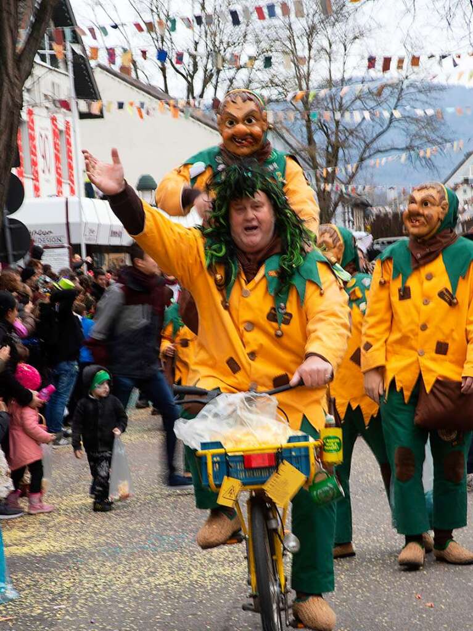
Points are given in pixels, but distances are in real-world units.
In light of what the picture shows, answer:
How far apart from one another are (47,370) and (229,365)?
21.5 ft

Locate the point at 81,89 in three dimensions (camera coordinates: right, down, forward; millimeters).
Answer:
(-5011, -7317, 35094)

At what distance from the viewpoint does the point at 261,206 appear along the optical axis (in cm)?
434

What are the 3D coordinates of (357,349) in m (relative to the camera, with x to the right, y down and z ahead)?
(0.73, 0.20, 6.51)

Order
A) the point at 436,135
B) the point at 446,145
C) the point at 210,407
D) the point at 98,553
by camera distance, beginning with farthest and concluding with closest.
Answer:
1. the point at 436,135
2. the point at 446,145
3. the point at 98,553
4. the point at 210,407

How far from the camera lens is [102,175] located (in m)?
4.04

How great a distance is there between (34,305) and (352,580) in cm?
627

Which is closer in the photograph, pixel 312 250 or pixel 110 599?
pixel 312 250

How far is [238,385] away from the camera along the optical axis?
435 cm

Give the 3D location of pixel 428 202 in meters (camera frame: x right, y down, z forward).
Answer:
(1.04, -0.61, 5.89)

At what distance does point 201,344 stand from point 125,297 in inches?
166

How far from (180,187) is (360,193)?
27145mm

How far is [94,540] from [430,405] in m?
2.46

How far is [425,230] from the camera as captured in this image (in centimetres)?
588

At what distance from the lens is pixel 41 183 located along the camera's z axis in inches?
1230

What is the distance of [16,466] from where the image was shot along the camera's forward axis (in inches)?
309

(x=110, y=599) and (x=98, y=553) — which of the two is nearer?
(x=110, y=599)

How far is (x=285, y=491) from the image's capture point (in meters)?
3.88

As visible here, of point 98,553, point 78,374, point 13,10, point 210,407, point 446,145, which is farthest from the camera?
point 446,145

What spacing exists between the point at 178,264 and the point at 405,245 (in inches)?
80.0

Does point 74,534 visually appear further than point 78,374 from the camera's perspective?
No

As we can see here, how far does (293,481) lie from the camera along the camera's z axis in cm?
387

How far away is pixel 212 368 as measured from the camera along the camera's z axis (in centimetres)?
444
